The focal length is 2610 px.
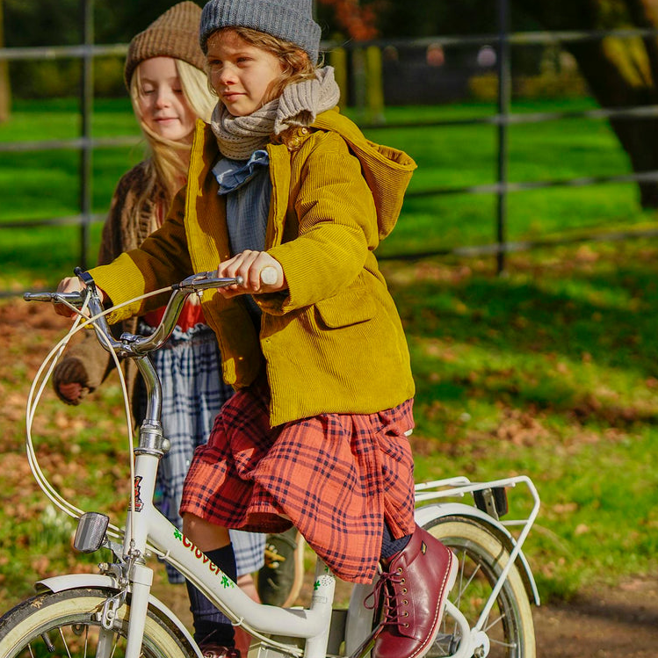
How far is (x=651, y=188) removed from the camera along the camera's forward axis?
21404 millimetres

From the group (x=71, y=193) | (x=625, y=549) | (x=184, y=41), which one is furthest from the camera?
(x=71, y=193)

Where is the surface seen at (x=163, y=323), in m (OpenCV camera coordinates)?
(-0.33, -0.01, 5.20)

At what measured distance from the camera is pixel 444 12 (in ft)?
222

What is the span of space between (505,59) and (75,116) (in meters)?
38.5

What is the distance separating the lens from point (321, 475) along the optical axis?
5.55 metres

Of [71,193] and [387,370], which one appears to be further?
[71,193]

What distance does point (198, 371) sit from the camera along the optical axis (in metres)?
6.86

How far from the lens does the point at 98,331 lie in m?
5.17

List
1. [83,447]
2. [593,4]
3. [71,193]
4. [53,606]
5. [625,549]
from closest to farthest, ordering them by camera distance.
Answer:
1. [53,606]
2. [625,549]
3. [83,447]
4. [593,4]
5. [71,193]

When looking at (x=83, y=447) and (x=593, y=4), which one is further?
(x=593, y=4)

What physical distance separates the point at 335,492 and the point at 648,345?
31.2 feet

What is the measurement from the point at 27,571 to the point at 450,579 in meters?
3.57

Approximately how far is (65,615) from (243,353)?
2.69ft

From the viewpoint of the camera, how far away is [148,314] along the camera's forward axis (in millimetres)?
7008

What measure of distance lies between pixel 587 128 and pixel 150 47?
37.2 m

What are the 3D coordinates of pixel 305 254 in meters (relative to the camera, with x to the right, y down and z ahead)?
(-0.05, -0.14, 5.00)

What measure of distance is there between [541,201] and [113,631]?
2137 centimetres

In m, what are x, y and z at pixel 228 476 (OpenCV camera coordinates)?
(-0.22, 0.33, 5.76)

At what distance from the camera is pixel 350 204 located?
5336 mm

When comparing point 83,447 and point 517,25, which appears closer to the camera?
point 83,447

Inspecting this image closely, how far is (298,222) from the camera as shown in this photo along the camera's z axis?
5.47 meters

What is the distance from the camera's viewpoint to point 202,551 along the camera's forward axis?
19.3ft
